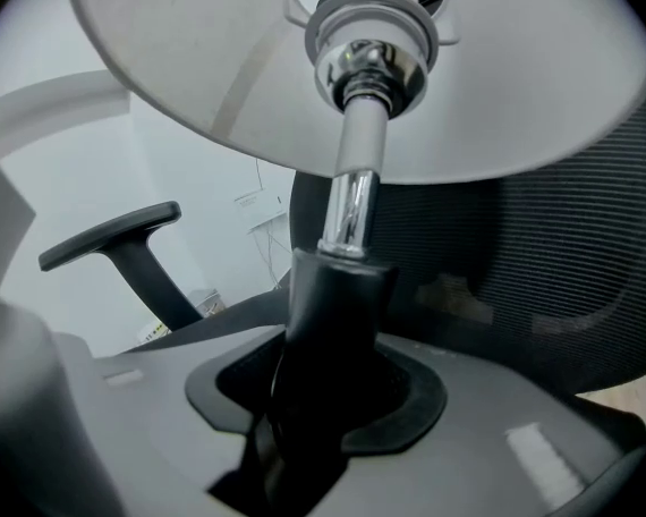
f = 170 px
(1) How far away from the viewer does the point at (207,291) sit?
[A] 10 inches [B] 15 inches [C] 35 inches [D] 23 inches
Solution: [D] 23 inches
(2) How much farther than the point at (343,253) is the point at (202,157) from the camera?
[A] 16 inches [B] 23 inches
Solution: [B] 23 inches
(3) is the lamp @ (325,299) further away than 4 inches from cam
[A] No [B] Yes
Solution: [A] No
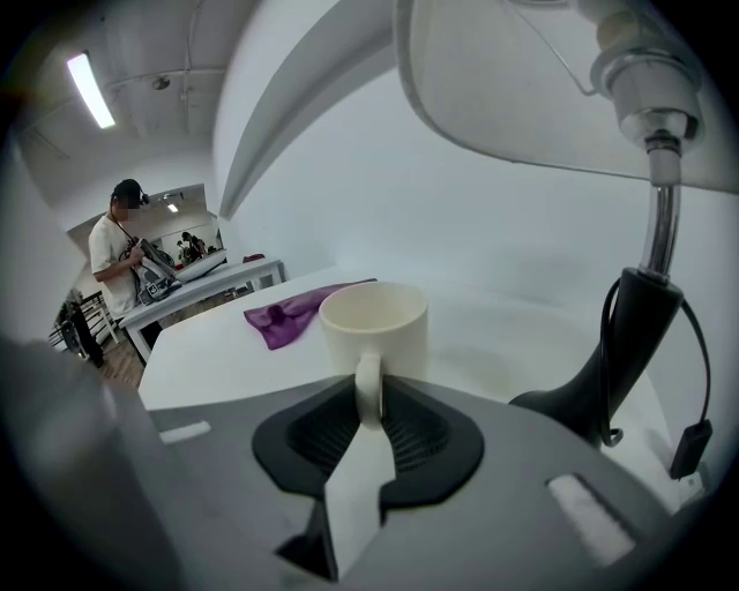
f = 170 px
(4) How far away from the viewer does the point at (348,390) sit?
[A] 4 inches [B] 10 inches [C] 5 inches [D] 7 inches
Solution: [A] 4 inches
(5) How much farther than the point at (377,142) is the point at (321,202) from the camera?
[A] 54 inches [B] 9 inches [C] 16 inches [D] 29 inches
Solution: [B] 9 inches
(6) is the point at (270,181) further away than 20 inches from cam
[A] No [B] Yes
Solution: [B] Yes
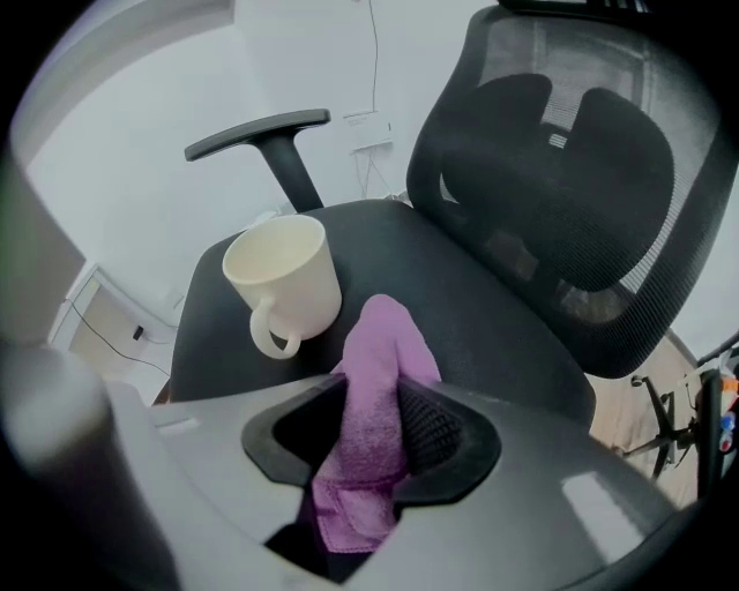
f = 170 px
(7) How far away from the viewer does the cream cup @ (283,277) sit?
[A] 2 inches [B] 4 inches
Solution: [B] 4 inches
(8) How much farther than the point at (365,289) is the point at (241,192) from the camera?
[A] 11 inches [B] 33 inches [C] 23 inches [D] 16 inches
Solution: [D] 16 inches
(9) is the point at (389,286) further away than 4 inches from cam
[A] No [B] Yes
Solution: [B] Yes
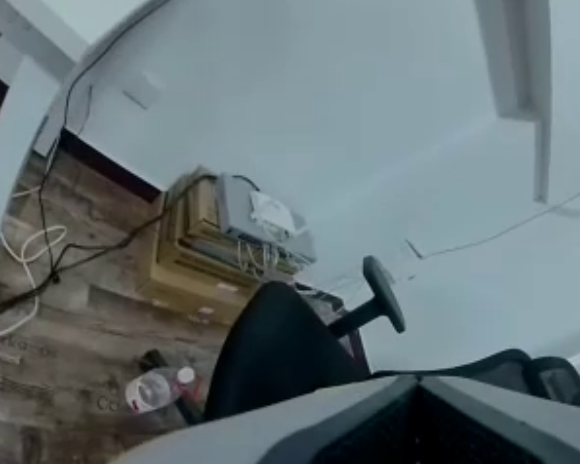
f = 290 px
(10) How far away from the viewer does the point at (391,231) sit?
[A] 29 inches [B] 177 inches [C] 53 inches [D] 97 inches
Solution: [C] 53 inches
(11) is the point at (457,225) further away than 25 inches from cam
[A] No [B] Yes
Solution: [B] Yes
